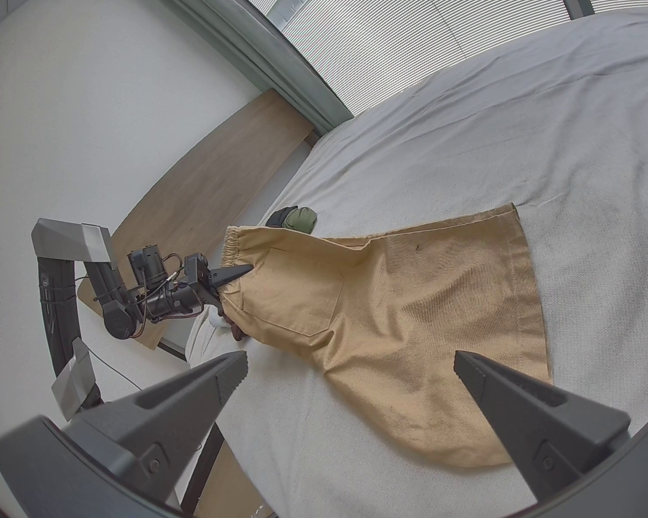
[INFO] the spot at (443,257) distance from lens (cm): 25.7
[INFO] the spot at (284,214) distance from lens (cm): 68.9
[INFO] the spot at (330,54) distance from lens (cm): 98.7
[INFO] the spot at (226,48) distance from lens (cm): 101.0
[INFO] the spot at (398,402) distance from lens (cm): 20.0
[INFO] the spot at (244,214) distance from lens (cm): 107.4
